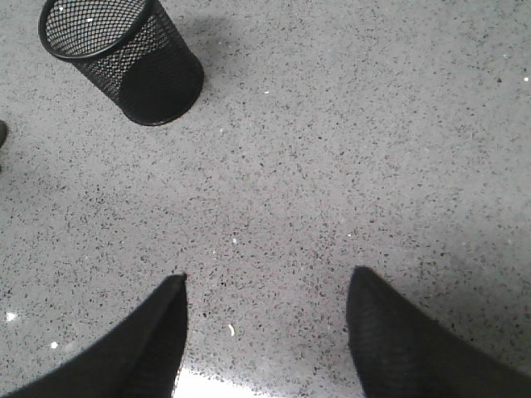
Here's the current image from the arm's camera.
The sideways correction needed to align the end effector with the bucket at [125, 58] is 3.8 inches left.
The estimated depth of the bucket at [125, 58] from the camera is 11.2 inches.
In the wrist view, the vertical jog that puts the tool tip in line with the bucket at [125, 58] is 2.2 inches up.
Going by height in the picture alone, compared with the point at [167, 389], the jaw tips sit higher.
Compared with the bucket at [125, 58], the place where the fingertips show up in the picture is lower.
